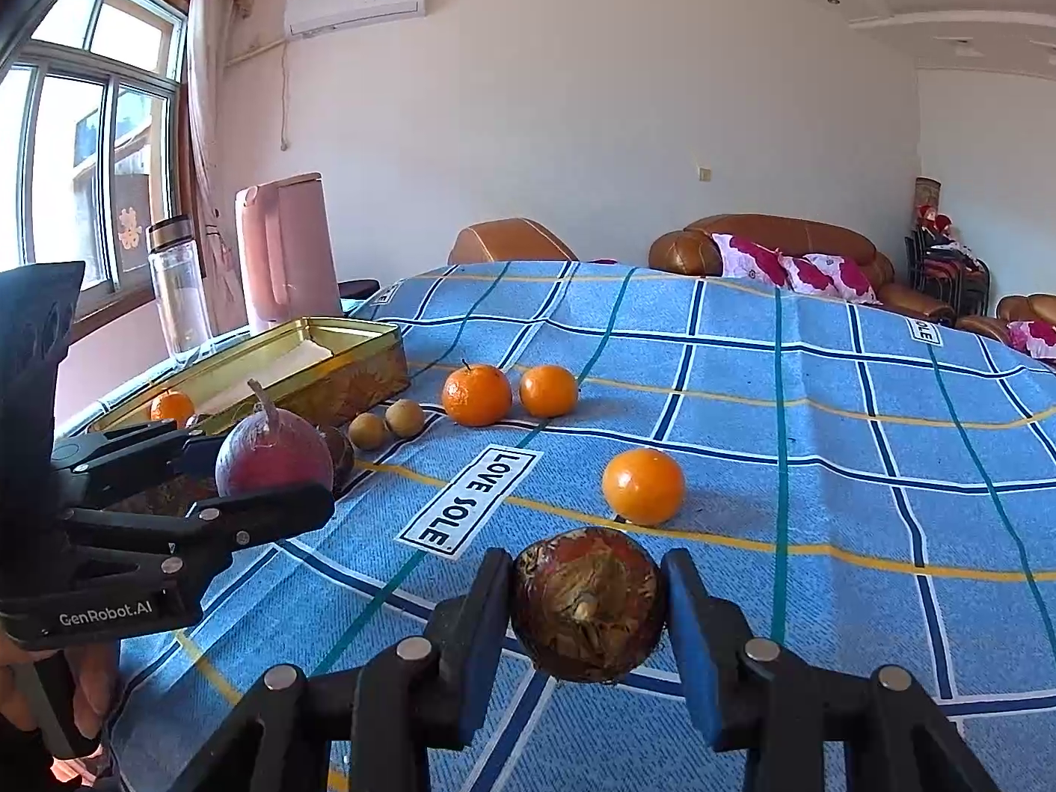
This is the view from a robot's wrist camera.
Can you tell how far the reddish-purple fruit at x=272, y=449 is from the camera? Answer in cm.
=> 13.6 centimeters.
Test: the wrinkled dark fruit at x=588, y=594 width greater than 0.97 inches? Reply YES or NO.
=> YES.
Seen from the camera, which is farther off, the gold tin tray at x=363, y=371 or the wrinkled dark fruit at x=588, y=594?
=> The gold tin tray.
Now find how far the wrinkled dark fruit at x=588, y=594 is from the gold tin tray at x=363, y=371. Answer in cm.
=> 29.8 centimeters.
